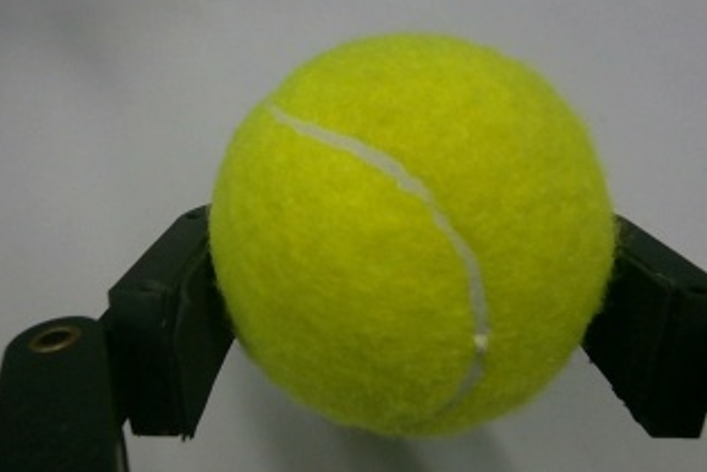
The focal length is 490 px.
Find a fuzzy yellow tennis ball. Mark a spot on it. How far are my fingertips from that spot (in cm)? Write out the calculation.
Where the fingertips would meet: pixel (394, 233), depth: about 11.2 cm
Fuzzy yellow tennis ball: pixel (412, 213), depth: about 5.8 cm
Ahead = object depth - fingertip depth = 5.8 - 11.2 = -5.4 cm
Right of the fingertips: about -0.2 cm
Down from the fingertips: about -0.6 cm
Straight-line distance = sqrt(ahead^2 + right^2 + down^2) = sqrt((-5.4)^2 + (-0.2)^2 + (-0.6)^2) = 5.4 cm
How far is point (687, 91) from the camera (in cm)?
18.3
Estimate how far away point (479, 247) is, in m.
0.058
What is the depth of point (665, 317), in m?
0.070
